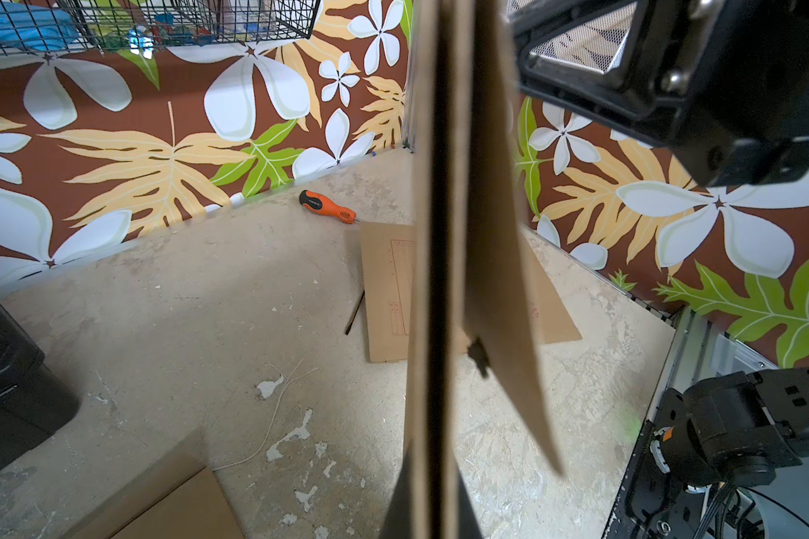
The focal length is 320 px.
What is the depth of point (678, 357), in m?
0.533
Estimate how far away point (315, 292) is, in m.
0.497
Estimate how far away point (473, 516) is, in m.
0.067
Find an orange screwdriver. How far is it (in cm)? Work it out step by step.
Position in the image: (318, 203)
Edges: (299, 196), (355, 217)
Apparent size = √((355 - 299)² + (217 - 196)²) = 60 px
Physical size ≈ 10.9 cm
Distance from the camera = focal length × physical size / apparent size = 320 × 10.9 / 60 = 58.1 cm
